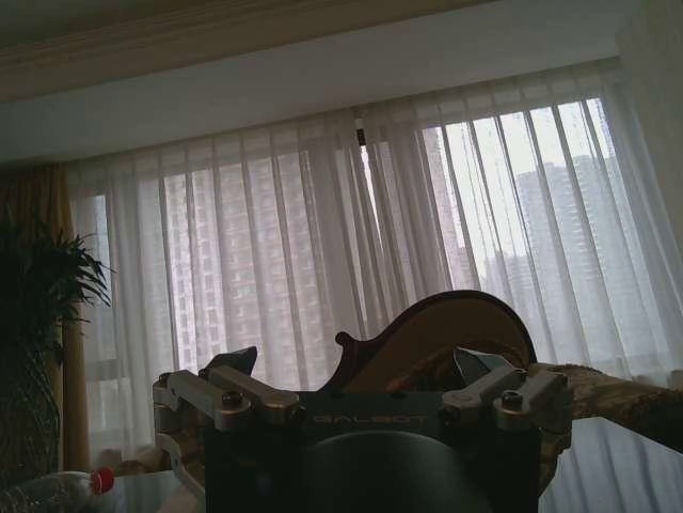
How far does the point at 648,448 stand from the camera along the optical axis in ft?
1.56

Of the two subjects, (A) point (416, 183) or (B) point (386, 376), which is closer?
(B) point (386, 376)

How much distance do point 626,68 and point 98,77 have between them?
2.49 m

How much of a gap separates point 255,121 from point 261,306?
1114mm

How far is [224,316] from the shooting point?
2526 mm

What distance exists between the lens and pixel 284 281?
8.297 feet

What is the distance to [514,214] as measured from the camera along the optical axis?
8.112 ft

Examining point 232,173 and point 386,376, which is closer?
point 386,376

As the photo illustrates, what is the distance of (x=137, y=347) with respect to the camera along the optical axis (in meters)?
2.56

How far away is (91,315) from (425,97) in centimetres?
252.9

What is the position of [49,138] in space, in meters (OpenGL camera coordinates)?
(-1.592, 0.669, -2.297)

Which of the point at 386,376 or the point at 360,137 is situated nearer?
the point at 386,376

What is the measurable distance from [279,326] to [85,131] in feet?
5.03

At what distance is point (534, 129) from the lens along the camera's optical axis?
2537mm

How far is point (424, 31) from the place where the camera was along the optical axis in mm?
1841

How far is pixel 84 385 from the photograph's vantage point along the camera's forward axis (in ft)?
8.17

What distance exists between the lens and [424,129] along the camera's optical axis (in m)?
2.62

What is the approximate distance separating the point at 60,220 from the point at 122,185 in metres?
0.43

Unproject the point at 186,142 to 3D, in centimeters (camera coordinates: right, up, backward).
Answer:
(-98.9, 76.5, -273.9)

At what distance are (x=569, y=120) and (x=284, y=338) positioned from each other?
7.122 feet

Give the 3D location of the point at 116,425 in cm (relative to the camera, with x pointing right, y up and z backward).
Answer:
(-132.7, -100.7, -250.1)
